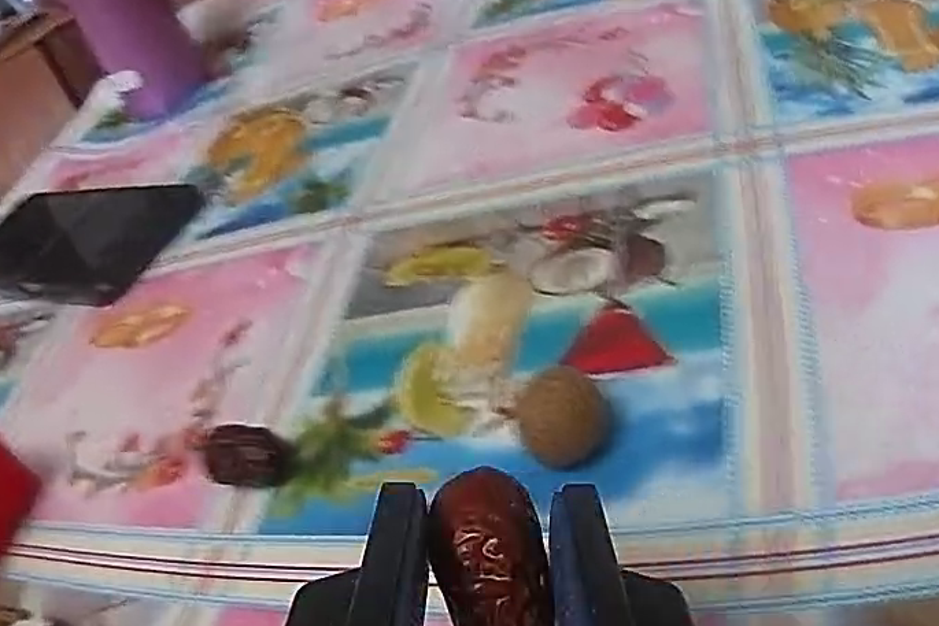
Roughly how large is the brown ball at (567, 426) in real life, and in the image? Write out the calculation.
True size ≈ 2.3 cm
Opposite edges: (533, 375), (589, 458)
Size in the image = √((589 − 533)² + (458 − 375)²) = 100 px
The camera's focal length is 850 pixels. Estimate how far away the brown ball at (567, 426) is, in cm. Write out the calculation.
Distance = focal length × true size ÷ size in the image = 850 × 2.3 ÷ 100 = 19.5 cm
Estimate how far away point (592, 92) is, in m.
0.326
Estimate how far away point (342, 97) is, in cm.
41.8
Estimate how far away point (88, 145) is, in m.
0.517
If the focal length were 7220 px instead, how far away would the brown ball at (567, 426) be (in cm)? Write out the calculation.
Distance = focal length × true size ÷ size in the image = 7220 × 2.3 ÷ 100 = 166.1 cm
